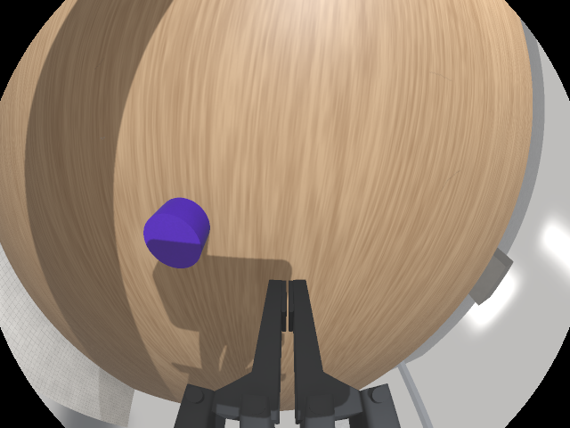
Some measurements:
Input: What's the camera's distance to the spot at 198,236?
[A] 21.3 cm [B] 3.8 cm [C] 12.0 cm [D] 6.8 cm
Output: D
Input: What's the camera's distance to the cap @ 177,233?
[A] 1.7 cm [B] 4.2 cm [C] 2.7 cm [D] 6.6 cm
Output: D
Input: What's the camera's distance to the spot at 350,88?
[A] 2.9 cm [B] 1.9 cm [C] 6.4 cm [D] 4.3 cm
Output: C
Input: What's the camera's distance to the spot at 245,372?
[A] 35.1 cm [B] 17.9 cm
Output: B
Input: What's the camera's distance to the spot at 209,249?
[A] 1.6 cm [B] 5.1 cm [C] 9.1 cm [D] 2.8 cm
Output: C
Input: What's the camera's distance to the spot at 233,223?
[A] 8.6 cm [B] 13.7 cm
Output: A
